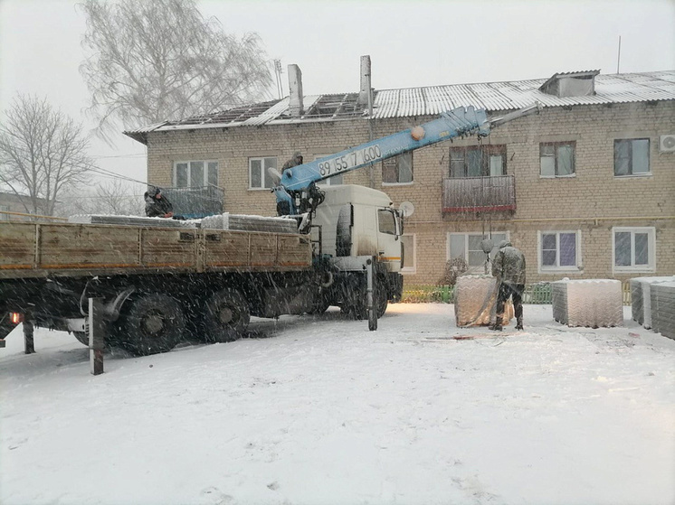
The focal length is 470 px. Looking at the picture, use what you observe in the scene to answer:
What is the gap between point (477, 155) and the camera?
17969mm

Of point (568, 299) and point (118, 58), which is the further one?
point (118, 58)

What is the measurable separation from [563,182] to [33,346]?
56.0 feet

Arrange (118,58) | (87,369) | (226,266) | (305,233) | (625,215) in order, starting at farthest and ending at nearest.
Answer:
(118,58), (625,215), (305,233), (226,266), (87,369)

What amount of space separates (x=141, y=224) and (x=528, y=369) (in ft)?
18.9

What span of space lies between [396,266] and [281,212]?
10.4 ft

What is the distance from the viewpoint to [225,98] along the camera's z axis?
26.0 meters

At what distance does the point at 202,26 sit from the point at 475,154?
16022 millimetres

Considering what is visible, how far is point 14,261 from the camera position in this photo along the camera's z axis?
5348 millimetres

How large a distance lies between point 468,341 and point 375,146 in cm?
508

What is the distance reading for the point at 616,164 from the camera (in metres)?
17.3

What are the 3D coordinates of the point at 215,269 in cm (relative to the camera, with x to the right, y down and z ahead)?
(-199, 28, 764)

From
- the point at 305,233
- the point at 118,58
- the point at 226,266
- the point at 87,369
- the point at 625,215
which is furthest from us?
the point at 118,58

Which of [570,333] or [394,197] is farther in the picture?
[394,197]

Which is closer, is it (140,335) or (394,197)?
(140,335)

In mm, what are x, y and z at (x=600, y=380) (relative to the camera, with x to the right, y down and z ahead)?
(2832, 1384, 5023)

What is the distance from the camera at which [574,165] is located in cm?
1736

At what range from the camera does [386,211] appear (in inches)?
450

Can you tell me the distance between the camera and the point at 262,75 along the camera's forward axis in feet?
86.0

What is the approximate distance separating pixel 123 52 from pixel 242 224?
20356mm

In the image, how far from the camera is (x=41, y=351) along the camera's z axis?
7.81 meters

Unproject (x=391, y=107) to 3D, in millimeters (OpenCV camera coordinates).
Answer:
(2218, -6001, 19203)

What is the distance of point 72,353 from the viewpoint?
25.0ft
